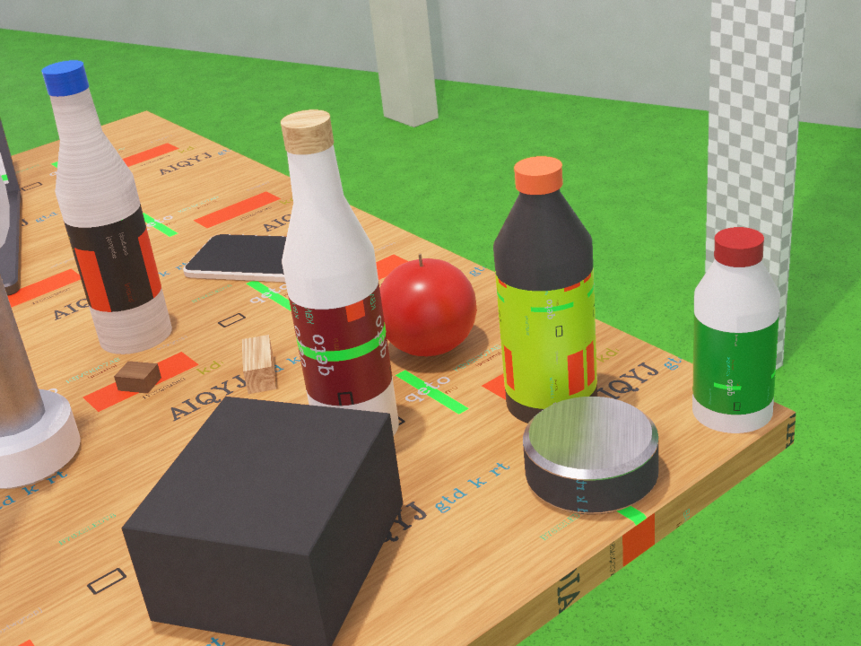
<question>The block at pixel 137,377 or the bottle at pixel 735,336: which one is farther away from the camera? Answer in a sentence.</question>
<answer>Between the block at pixel 137,377 and the bottle at pixel 735,336, the object deeper in the scene is the block.</answer>
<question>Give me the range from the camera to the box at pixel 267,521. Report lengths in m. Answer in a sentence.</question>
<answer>From where the picture was taken, the box at pixel 267,521 is about 0.617 m away.</answer>
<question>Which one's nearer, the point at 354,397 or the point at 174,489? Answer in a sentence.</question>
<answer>Comparing the point at 354,397 with the point at 174,489, the nearer to the camera is the point at 174,489.</answer>
